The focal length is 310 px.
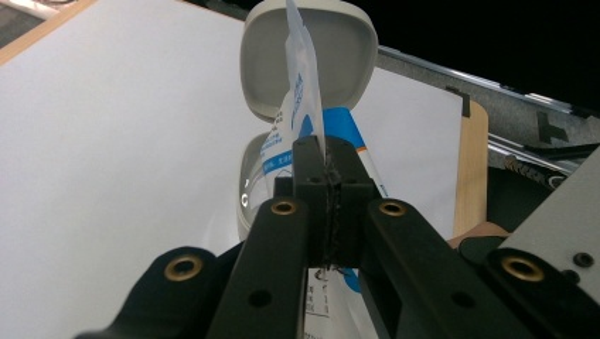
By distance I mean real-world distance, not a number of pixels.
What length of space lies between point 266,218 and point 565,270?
9.0 centimetres

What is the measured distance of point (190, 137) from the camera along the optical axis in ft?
1.037

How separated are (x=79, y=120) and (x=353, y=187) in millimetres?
332

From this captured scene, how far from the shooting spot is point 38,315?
8.53 inches

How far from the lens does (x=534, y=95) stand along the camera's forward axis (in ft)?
4.413

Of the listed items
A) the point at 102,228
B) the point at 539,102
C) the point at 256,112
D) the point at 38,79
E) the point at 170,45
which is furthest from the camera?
the point at 539,102

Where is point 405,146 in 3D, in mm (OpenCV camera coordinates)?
(119, -27, 348)

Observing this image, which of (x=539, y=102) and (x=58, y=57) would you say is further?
(x=539, y=102)

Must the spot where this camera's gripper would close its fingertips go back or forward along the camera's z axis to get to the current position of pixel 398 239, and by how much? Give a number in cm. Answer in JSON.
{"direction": "back", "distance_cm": 4.5}

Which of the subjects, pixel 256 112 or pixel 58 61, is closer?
pixel 256 112

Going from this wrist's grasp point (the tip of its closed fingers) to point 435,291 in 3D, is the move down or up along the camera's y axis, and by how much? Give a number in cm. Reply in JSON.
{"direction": "down", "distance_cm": 1.9}

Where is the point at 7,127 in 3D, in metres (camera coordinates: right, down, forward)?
(-0.282, -0.041, 0.295)

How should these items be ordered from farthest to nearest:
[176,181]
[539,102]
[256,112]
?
1. [539,102]
2. [176,181]
3. [256,112]

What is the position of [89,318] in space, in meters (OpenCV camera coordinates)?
(-0.152, 0.108, 0.220)

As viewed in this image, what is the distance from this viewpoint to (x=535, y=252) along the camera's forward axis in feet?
0.307

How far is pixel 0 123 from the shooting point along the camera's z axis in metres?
0.296

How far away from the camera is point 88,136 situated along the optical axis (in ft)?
0.988

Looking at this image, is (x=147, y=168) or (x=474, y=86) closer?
(x=147, y=168)

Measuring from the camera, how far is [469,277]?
0.184ft

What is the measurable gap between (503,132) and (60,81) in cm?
147.1

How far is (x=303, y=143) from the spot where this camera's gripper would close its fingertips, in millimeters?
17

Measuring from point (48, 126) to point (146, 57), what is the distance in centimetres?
13.3

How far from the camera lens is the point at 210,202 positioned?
281 mm

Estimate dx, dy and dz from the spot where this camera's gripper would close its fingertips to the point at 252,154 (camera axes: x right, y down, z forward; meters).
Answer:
(-0.040, -0.011, 0.083)

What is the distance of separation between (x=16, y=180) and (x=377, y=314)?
0.332m

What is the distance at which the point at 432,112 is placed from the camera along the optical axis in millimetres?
382

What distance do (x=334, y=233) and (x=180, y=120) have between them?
28.3 cm
